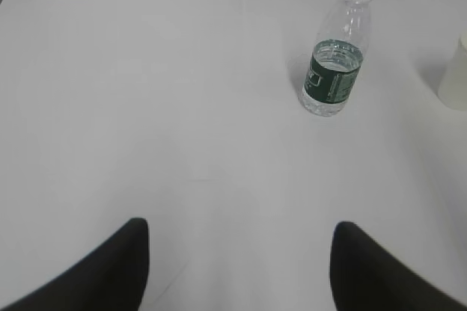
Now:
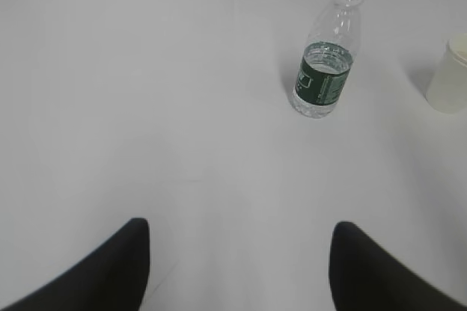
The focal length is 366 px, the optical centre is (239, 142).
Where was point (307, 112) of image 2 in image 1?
[317, 110]
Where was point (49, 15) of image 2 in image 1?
[60, 17]
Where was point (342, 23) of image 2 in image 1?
[352, 20]
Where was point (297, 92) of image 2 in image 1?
[306, 90]
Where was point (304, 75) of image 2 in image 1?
[314, 73]
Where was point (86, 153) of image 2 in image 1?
[97, 153]
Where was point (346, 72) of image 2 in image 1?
[356, 69]
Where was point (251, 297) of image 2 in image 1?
[263, 296]
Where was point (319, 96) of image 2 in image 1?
[328, 94]
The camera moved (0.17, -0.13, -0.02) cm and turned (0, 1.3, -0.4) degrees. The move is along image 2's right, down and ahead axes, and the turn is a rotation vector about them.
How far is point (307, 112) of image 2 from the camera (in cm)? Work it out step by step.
Match in image 1: (317, 110)
Lens distortion: small
Without the rotation = (317, 110) rotated by (0, -1.3, 0.4) degrees = (309, 111)
Disparity in x = 309 - 307 = 2 px, too small to triangulate
Estimated depth ≈ 47.8 cm
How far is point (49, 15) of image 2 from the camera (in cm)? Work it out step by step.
Match in image 1: (60, 17)
Lens distortion: small
Without the rotation = (60, 17) rotated by (0, -1.3, 0.4) degrees = (50, 14)
Disparity in x = 50 - 49 = 1 px, too small to triangulate
Estimated depth ≈ 60.2 cm
